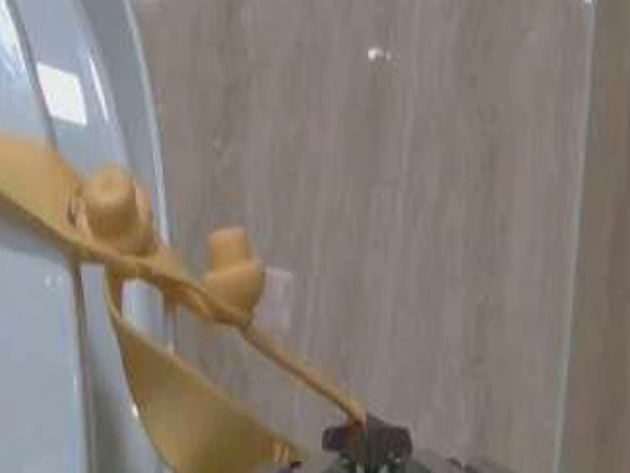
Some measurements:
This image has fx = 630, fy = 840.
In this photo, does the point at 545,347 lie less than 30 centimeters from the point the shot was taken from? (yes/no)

no

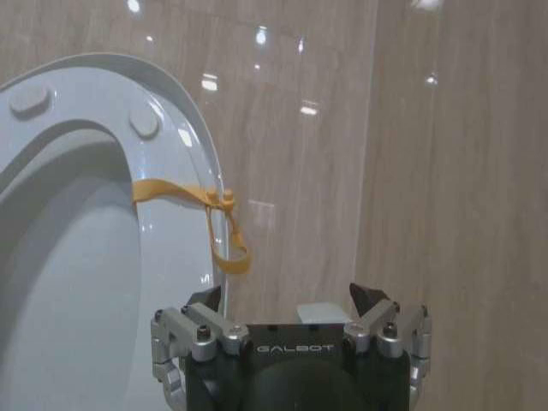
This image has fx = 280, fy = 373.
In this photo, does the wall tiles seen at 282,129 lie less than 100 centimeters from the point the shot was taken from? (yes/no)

yes

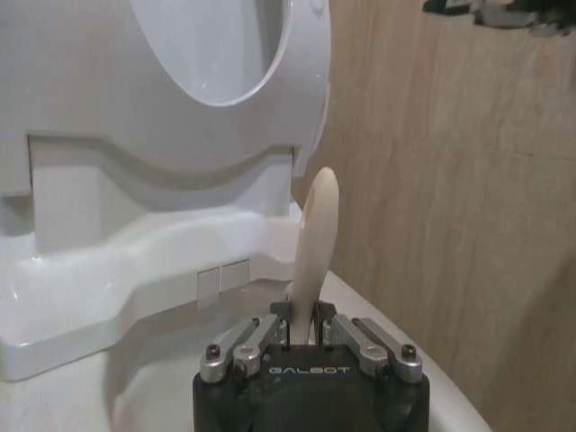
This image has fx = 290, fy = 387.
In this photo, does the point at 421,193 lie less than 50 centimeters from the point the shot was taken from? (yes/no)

no

